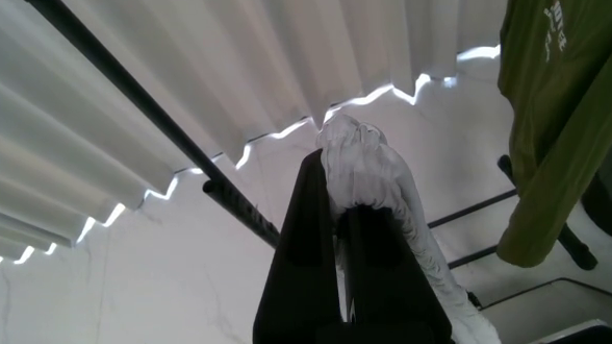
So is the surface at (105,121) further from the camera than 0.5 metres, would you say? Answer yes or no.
Yes

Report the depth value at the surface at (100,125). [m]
1.246

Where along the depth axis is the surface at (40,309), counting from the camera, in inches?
58.6

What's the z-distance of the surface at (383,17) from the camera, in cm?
117.2

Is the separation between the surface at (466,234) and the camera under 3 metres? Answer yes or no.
Yes

